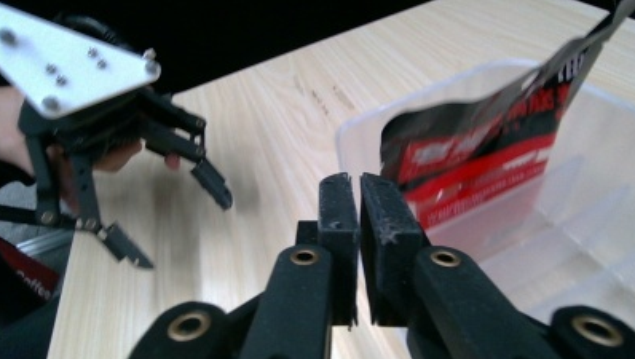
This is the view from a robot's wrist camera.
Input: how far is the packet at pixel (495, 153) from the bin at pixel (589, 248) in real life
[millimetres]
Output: Around 104 millimetres, point to point.
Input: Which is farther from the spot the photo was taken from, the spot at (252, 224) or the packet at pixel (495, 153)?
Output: The spot at (252, 224), I'd say.
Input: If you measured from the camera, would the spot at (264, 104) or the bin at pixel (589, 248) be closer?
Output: The bin at pixel (589, 248) is in front.
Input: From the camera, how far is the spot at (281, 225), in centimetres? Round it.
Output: Depth: 28 centimetres.
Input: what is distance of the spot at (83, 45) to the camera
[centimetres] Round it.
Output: The depth is 18 centimetres.
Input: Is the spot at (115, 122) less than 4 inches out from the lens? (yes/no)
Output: No.
